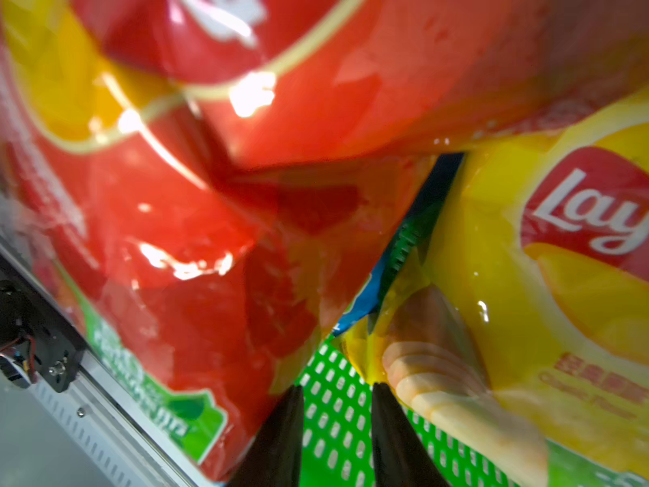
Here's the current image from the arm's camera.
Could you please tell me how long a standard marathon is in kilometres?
About 42.2 kilometres
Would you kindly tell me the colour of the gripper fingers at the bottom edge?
They are black.
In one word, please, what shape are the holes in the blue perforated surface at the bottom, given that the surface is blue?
Green
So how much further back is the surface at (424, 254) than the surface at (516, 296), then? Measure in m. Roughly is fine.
0.04 m
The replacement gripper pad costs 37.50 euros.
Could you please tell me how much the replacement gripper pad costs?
37.50 euros
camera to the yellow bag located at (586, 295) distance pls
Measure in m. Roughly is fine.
0.08 m
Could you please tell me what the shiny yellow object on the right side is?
It is a bag of Lay's potato chips.
